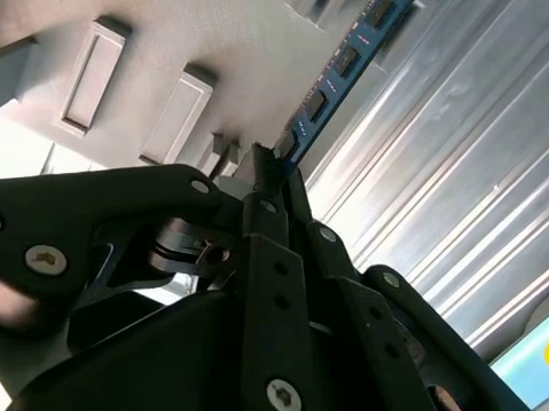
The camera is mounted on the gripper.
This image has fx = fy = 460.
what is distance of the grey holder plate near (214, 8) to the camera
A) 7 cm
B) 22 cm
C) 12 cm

B)

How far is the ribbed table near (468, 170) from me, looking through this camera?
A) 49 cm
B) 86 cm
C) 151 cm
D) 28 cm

D)

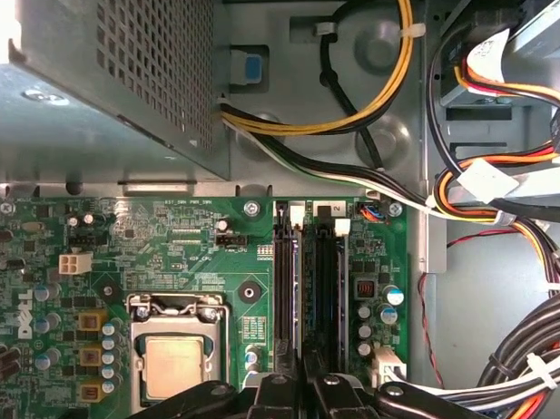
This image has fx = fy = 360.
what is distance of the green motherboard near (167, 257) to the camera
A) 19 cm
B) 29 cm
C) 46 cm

A)

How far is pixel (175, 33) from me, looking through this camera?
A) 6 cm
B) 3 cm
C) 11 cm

C)

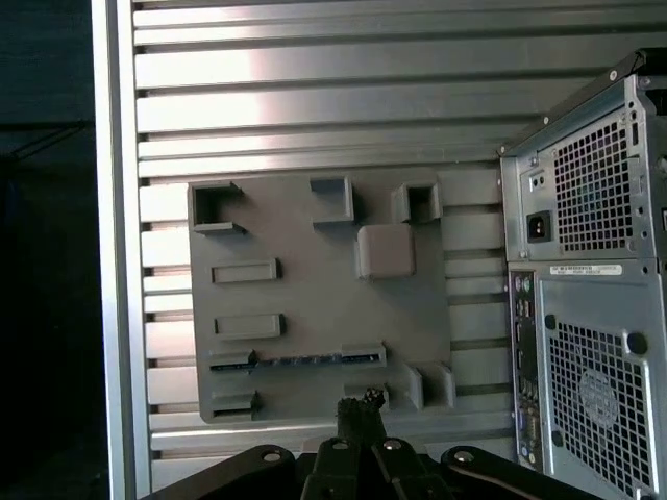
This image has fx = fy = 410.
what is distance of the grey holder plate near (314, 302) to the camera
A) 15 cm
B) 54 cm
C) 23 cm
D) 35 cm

D)

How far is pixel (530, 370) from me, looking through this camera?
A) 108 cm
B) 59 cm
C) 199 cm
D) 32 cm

D)

